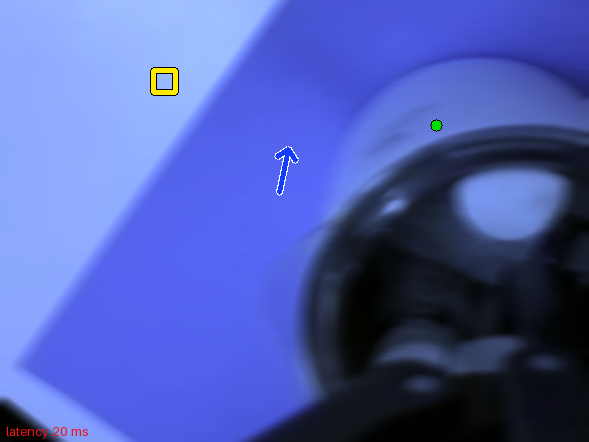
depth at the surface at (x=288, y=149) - 26 centimeters
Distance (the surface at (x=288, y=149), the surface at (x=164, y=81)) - 4 centimeters
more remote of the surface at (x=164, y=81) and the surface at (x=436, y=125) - the surface at (x=164, y=81)
